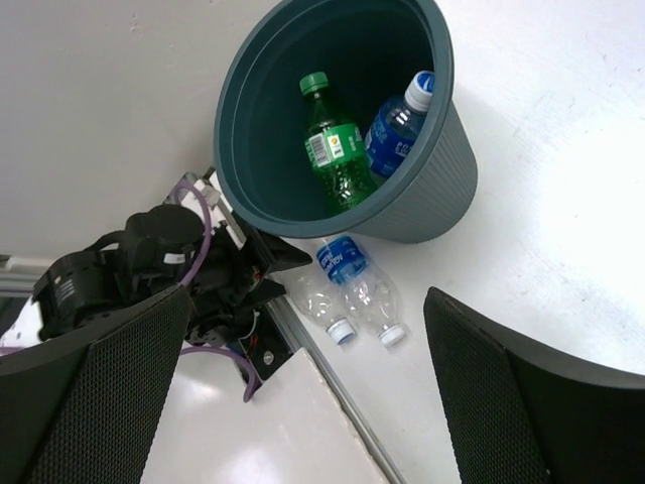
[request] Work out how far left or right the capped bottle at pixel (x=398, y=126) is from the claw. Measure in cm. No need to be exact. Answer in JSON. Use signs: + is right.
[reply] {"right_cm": 8}
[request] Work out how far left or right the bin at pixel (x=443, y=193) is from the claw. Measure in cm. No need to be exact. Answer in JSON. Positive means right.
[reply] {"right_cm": 12}
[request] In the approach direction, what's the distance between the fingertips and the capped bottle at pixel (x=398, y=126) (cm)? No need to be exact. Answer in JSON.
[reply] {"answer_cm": 25}
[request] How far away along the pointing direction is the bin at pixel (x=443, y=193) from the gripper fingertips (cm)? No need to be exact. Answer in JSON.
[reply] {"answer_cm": 19}
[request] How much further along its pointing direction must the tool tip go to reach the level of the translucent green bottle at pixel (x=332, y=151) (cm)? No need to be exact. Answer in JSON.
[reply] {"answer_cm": 25}
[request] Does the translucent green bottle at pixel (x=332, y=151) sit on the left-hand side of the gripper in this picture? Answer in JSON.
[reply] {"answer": false}
